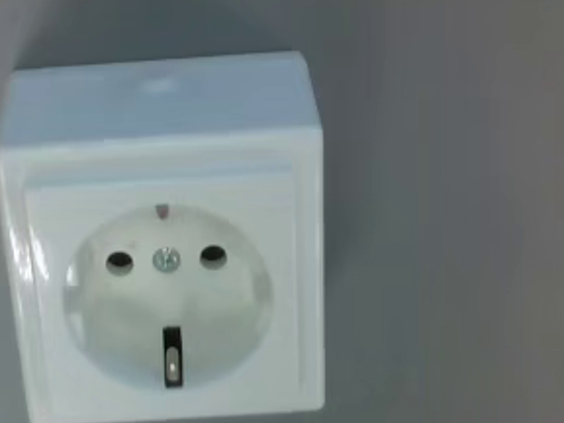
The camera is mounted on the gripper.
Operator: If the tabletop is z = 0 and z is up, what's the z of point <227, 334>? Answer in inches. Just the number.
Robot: 1.6
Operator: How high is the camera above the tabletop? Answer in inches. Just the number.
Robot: 9.9
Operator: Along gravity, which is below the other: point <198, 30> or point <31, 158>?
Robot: point <198, 30>
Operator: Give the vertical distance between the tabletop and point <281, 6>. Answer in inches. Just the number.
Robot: 0.0
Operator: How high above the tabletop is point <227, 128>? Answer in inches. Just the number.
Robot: 1.6
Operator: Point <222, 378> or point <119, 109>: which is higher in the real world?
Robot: point <222, 378>
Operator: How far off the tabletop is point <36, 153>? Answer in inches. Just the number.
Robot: 1.8
